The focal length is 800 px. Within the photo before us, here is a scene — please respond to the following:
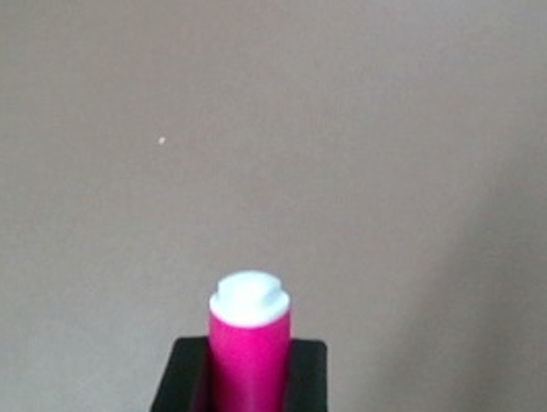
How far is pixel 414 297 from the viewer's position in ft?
1.320

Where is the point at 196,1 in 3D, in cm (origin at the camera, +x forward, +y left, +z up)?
(43.8, 4.3, 11.5)

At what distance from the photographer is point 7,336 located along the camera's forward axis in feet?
1.340

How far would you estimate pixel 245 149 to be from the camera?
0.421m

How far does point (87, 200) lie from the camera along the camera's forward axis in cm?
41.9

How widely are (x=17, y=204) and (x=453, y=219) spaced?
22.5 centimetres

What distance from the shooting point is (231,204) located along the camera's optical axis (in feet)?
1.363

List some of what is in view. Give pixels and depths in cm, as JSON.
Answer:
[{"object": "pen", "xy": [249, 375], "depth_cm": 14.9}]

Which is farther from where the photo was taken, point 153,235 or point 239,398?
point 153,235

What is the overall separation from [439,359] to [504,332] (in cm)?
3.5

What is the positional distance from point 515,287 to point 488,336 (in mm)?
28

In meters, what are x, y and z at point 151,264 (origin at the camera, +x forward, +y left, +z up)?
(0.412, 0.061, -0.028)

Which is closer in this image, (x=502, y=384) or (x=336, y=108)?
(x=502, y=384)

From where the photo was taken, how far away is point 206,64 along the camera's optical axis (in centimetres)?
43.1

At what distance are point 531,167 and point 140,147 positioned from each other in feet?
0.674

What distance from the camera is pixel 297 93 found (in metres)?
0.425

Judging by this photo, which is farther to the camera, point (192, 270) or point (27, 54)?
point (27, 54)

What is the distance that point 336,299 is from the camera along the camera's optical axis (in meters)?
0.404
